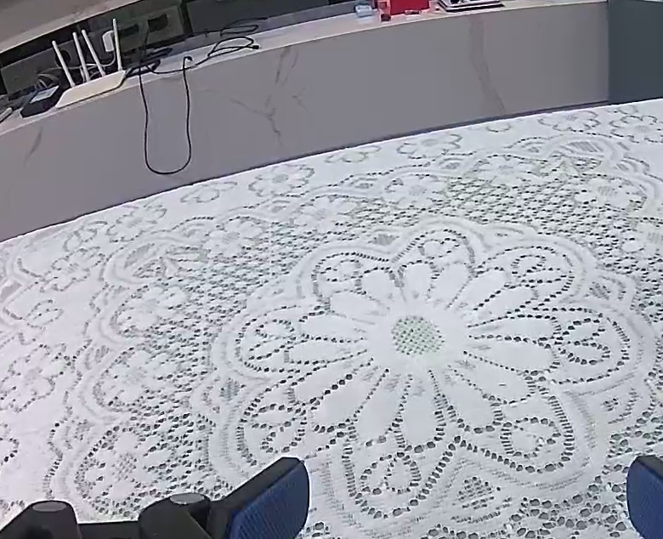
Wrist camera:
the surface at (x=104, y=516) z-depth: 12 inches.
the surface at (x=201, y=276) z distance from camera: 18 inches.
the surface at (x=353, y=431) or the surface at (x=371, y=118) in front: The surface at (x=353, y=431).
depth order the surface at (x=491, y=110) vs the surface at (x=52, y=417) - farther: The surface at (x=491, y=110).
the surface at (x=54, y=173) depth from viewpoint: 64 inches.
